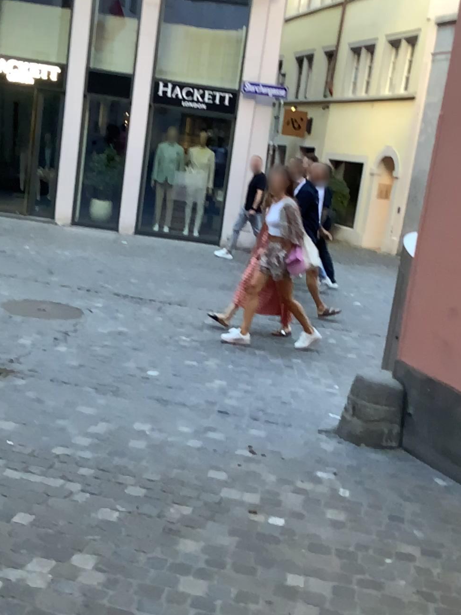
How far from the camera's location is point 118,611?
2.37 meters

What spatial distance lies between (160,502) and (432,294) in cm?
204

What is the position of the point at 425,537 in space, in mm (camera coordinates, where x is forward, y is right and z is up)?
(3290, 840, -990)

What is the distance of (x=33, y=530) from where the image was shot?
2813mm

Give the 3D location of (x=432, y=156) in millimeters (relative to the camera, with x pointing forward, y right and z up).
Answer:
(4338, 1180, 882)

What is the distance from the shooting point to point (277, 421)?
468 cm

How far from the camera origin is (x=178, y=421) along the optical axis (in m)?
4.41

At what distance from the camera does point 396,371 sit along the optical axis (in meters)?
4.60

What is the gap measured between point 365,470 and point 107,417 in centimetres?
145

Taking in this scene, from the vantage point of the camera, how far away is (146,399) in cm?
472

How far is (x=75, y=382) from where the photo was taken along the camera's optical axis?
4853 mm

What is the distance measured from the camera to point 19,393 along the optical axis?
4463 mm

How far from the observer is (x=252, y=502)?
339cm

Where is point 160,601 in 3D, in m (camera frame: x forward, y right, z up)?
(2.46, -0.22, -0.94)
